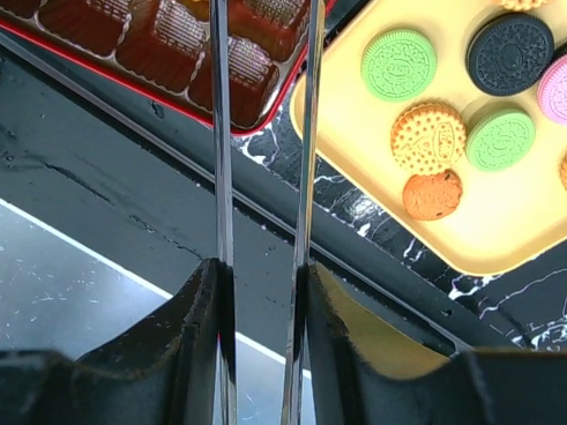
Query: Estimate the distance between the camera and the point at 129,232. [inches] Return JSON.
Result: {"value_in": 14.7}
Query: 6 in — is the point at 67,87 closer than that to the camera? Return JSON.
Result: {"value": false}
Query: how far is the point at 453,53 from the point at 188,364 in real life
[inches] Return JSON.
Result: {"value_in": 10.2}
Query: Quick check: how far is the point at 35,318 from the point at 129,232, in inches? Return JSON.
Result: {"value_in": 6.9}
Query: Of the point at 286,0 and the point at 538,258, is the latter farther from the camera? Return JSON.
Result: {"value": true}
Query: Work out how far the point at 453,53 is from the camera's viewpoint. [inches] Return JSON.
Result: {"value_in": 10.6}
